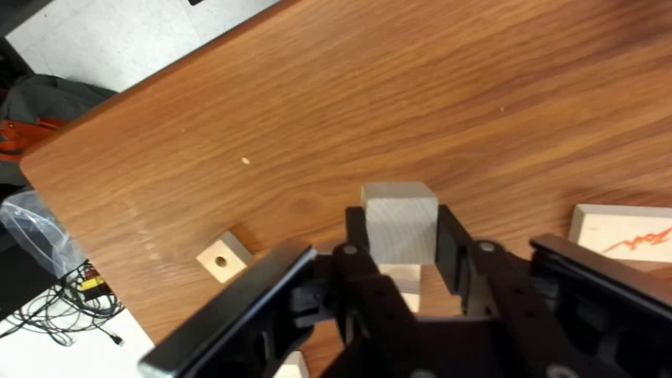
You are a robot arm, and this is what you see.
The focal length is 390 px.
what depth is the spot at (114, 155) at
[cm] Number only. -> 28.5
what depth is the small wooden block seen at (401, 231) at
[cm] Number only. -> 16.0
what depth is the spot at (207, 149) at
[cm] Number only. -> 27.0
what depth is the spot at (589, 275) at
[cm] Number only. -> 11.0
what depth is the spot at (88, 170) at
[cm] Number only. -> 29.4
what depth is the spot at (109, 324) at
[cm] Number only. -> 144.4
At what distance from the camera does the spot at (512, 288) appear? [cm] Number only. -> 9.9
